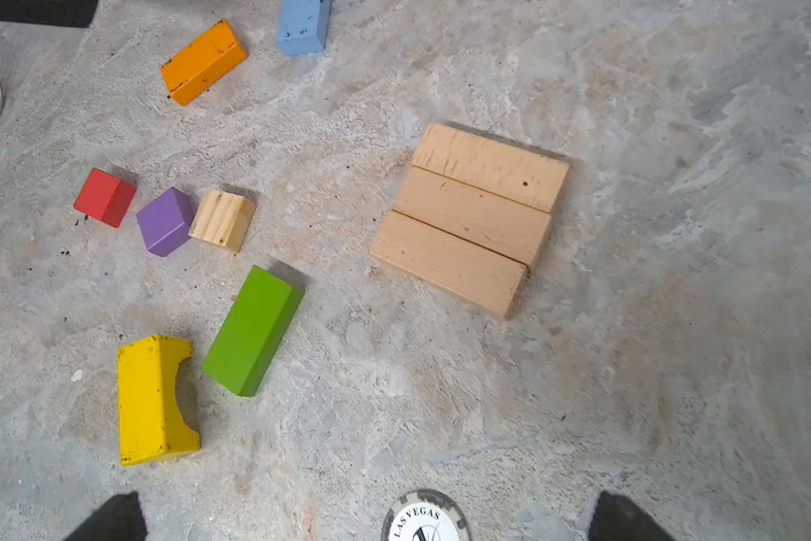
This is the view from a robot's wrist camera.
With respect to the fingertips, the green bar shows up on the left side of the frame.
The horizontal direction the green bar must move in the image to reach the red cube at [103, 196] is left.
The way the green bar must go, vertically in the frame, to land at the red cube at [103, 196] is up.
